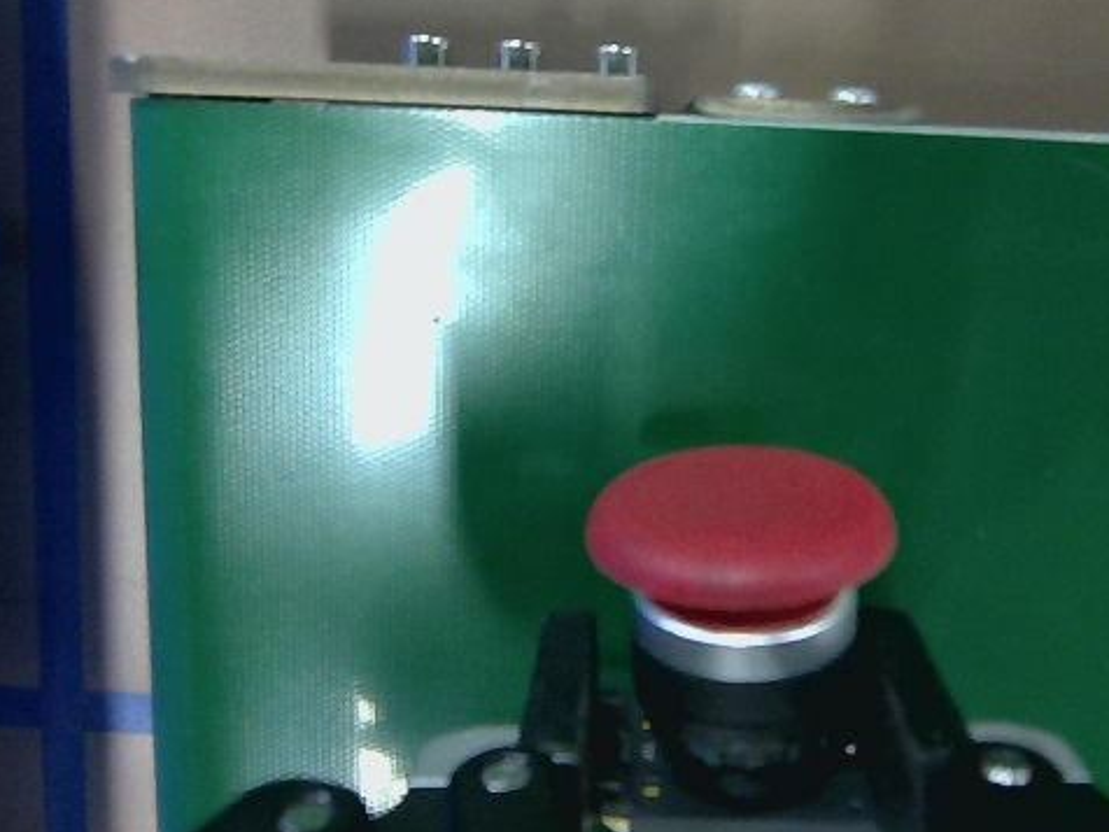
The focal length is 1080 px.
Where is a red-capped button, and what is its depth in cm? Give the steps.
Location: (742, 537)
Edges: (588, 536), (895, 536)
Size in pixels = 895 - 588 = 307 px
Physical size ≈ 4.1 cm
Depth = focal length × physical size / size in pixels = 1080 × 4.1 / 307 = 14.4 cm
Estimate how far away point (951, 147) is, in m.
0.158
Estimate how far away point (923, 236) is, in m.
0.161
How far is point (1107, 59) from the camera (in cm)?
22.3
